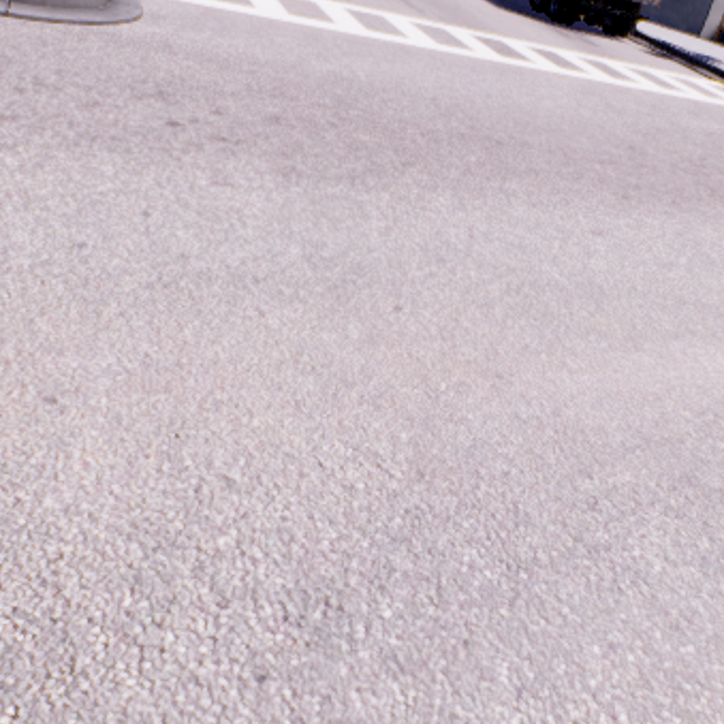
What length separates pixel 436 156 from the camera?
778 cm

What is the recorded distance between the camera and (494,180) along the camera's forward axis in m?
7.49

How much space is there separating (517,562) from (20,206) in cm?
415

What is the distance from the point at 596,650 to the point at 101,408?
258cm

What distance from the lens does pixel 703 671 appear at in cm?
266

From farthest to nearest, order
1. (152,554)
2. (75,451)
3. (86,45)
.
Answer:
(86,45), (75,451), (152,554)

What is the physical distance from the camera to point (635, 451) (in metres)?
3.86

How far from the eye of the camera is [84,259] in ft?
15.5

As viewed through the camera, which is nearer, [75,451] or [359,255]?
[75,451]

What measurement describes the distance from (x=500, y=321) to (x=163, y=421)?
2461mm

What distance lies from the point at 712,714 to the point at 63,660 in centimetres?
245

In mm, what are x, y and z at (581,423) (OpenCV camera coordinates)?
(1367, 385, 4016)

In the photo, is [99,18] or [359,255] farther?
[99,18]

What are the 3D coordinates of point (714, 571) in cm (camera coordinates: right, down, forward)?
(178, 106, 314)

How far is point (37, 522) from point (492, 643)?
1892 mm

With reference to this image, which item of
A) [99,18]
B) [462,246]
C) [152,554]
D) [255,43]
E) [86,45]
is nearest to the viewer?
[152,554]

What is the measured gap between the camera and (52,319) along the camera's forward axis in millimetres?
4151

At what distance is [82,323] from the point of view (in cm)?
416

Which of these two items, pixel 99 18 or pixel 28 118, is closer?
pixel 28 118

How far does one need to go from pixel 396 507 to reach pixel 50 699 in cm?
152

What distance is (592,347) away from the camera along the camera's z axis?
482cm

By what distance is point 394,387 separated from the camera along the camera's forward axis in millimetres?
4062

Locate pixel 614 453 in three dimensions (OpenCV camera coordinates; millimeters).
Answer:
(1499, 546, 3815)
